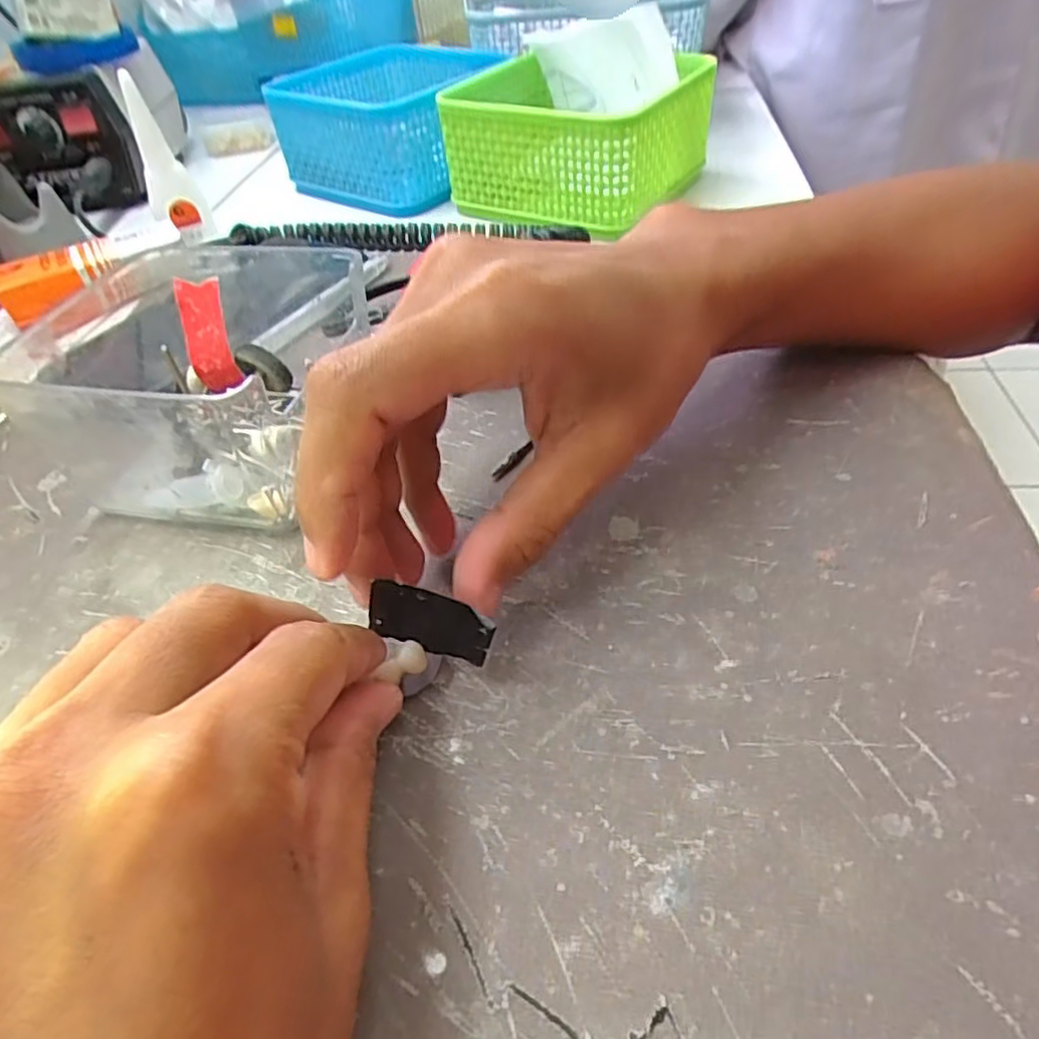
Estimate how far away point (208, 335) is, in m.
0.264
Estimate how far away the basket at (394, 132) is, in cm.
47.1
